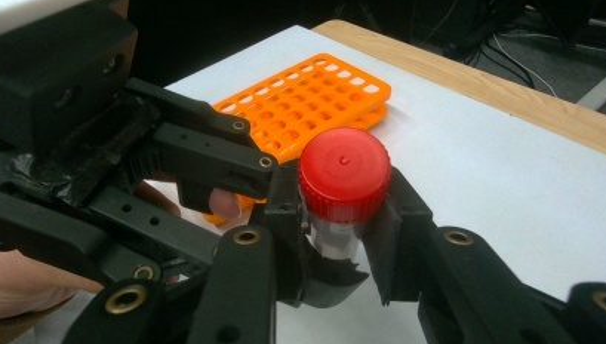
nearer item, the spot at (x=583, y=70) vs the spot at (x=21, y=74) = spot at (x=21, y=74)
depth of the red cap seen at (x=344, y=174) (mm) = 81
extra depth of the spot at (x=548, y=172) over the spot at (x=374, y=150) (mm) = 229
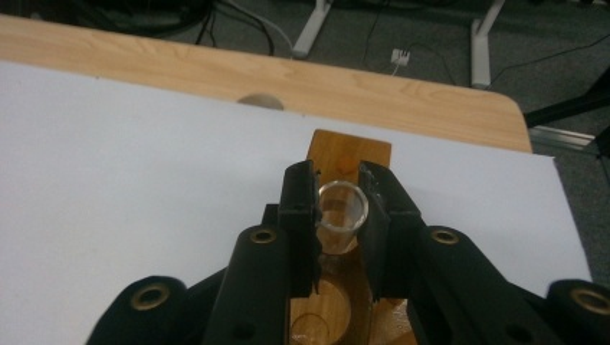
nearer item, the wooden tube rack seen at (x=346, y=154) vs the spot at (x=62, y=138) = wooden tube rack seen at (x=346, y=154)
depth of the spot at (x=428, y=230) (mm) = 73
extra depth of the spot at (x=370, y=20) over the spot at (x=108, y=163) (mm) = 1276
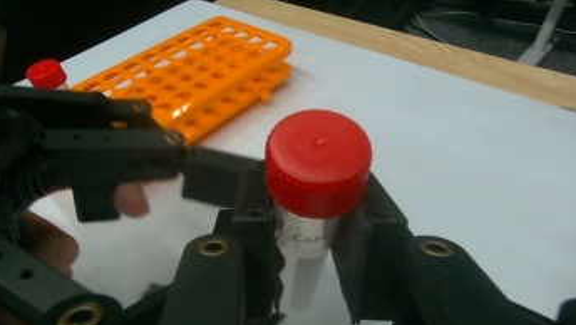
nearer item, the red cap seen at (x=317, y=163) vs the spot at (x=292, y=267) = red cap seen at (x=317, y=163)
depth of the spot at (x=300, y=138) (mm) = 70
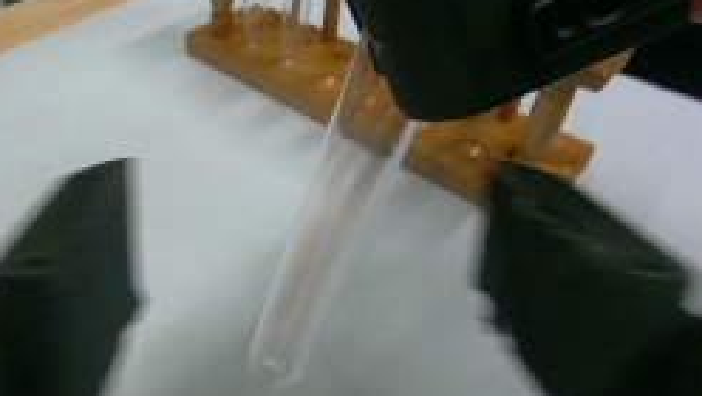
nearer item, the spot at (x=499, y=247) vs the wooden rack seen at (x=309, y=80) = spot at (x=499, y=247)
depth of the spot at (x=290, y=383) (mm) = 227
